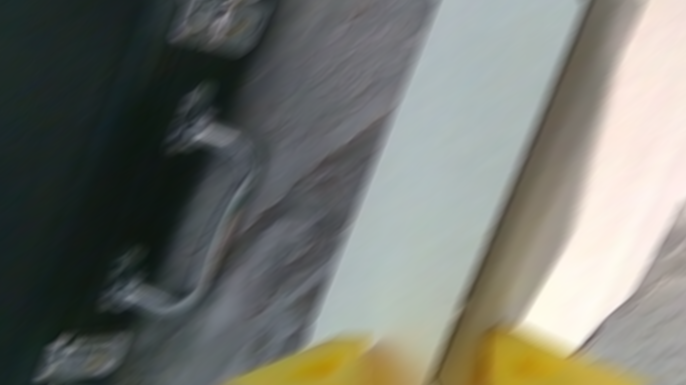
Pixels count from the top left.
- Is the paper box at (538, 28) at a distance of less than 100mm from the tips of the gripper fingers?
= Yes
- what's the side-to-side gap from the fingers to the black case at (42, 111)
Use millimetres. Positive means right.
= -187
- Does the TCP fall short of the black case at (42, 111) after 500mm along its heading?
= No
